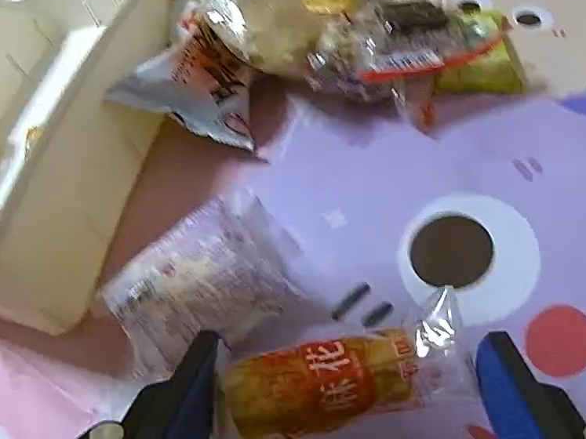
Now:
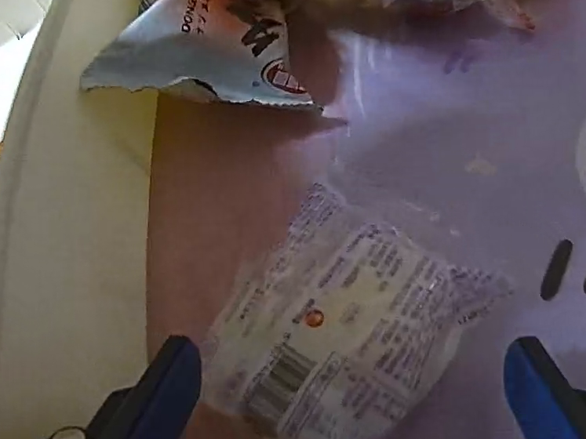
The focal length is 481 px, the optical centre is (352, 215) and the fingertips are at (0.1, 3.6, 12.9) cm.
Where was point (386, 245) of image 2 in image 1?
[224, 244]
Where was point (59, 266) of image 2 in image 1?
[55, 203]
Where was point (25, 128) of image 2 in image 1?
[62, 113]
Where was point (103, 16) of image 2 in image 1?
[138, 46]
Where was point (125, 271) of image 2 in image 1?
[103, 221]
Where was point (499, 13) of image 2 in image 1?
[406, 108]
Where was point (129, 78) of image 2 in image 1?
[136, 100]
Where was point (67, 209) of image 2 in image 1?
[72, 171]
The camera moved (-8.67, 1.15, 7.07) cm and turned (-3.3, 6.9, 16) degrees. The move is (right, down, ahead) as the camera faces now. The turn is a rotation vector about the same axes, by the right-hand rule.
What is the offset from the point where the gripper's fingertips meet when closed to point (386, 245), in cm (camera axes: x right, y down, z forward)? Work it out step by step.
In image 1: (224, 244)
Lens distortion: small
With the camera's turn undone = (224, 244) rotated by (3.3, -6.9, -16) degrees = (171, 261)
Disparity in x = 171 - 386 = -215 px
Pixels from centre = 171 - 352 = -181 px
Depth = (focal length * move right - pixels from centre * move ahead) / disparity = (481 * (-8.67) - (-181) * 7.07) / (-215) = (-4170.27 - (-1279.67)) / (-215) = -2890.6 / (-215) = 13.4 cm
Right of the camera = (x - centre x) * depth / focal length = (386 - 352) * 13.4 / 481 = 0.9 cm
Down from the camera = (y - centre y) * depth / focal length = (245 - 215) * 13.4 / 481 = 0.8 cm
Offset = (right, down, depth) - fingertips = (0.9, 0.8, 13.4) - (0.1, 3.6, 12.9) = (0.8, -2.8, 0.5) cm
Would the fingertips close on that exact spot? no
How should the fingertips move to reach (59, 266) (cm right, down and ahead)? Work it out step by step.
In image 1: (55, 203)
Lens distortion: too large to triangulate
Depth: about 12.0 cm
Right of the camera: about -8.5 cm
Down from the camera: about 1.5 cm
Offset = (right, down, depth) - fingertips = (-8.5, 1.5, 12.0) - (0.1, 3.6, 12.9) = (-8.6, -2.1, -0.9) cm
Would the fingertips close on that exact spot? no
